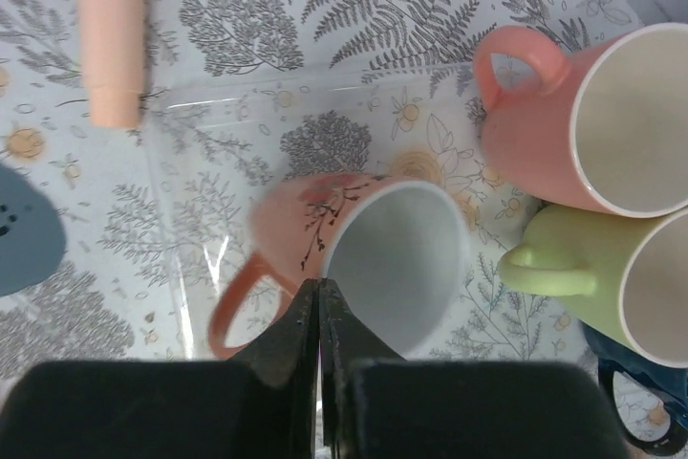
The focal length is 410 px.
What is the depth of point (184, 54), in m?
0.24
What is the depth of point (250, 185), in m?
0.26
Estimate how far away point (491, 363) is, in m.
0.03
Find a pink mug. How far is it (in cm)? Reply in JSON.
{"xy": [603, 131], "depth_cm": 23.9}
